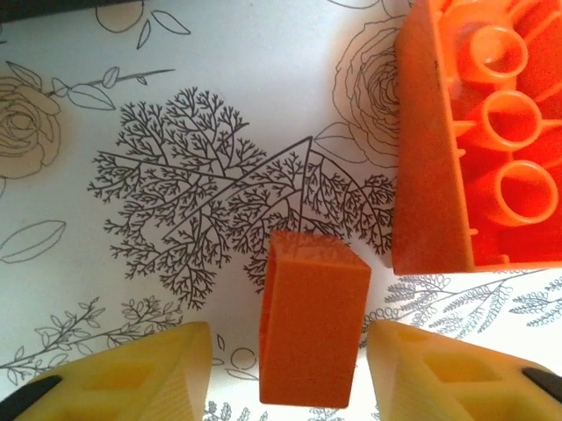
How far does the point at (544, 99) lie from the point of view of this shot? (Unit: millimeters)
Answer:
Close to 76 millimeters.
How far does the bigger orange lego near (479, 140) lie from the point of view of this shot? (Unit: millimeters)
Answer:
Close to 74 millimeters.
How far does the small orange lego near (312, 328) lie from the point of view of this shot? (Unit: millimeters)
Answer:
Close to 66 millimeters.
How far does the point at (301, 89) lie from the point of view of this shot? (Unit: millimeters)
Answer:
Close to 93 millimeters.
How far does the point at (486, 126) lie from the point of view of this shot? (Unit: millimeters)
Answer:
Close to 71 millimeters.
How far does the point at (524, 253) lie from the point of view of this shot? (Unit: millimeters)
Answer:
Close to 74 millimeters.
